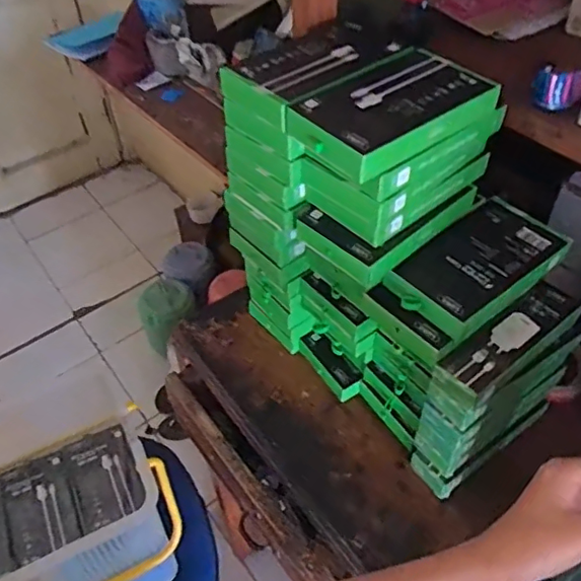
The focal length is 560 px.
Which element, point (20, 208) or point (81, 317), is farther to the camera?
point (20, 208)

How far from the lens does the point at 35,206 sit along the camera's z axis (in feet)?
6.19

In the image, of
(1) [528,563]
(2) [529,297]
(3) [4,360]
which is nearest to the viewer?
(1) [528,563]

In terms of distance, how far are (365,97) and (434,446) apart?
1.078 ft

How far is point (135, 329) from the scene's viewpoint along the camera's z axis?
5.442 ft

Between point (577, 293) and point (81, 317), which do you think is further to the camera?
point (81, 317)

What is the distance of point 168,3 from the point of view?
3.995 ft

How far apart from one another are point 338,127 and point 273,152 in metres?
0.10

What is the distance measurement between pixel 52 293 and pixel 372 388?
1402 mm

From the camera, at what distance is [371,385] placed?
623 millimetres

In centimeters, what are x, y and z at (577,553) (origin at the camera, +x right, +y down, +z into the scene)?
(17.9, 16.4, 35.3)

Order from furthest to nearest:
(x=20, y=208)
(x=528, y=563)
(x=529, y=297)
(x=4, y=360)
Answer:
1. (x=20, y=208)
2. (x=4, y=360)
3. (x=529, y=297)
4. (x=528, y=563)

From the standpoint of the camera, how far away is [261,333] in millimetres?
707

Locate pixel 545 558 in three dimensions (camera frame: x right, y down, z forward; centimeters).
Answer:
(16.0, 16.9, 35.7)

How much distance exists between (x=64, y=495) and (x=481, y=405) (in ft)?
1.94

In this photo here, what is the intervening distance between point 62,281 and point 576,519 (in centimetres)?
167.4

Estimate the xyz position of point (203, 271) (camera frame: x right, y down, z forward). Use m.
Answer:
(-0.250, -0.055, 1.617)

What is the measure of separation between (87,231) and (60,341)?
39.2cm

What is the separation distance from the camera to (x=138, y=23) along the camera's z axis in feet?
3.70

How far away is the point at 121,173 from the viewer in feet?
6.88

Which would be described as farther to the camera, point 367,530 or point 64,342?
point 64,342

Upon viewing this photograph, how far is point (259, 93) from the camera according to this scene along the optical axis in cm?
48.1

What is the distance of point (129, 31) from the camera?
1.13m
